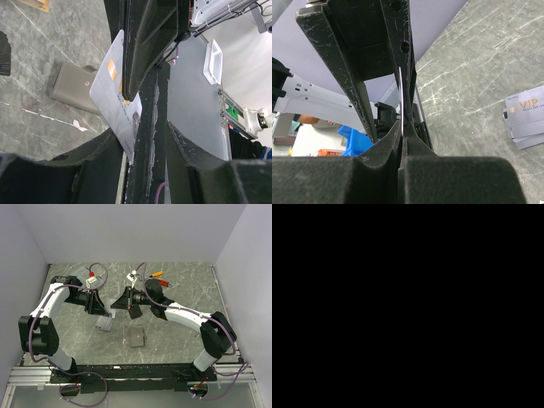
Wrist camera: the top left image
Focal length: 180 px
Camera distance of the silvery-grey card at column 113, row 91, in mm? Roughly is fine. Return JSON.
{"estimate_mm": 111}
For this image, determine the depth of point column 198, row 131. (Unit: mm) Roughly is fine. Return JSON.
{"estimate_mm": 647}
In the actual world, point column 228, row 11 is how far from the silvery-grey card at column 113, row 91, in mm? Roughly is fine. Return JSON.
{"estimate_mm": 818}
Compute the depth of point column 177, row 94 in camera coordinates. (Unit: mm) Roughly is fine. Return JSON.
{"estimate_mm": 618}
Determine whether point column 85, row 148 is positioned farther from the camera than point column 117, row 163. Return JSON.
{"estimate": false}
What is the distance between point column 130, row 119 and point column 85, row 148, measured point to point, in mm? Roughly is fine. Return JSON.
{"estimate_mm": 55}
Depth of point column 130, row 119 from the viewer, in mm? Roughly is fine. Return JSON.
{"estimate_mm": 141}
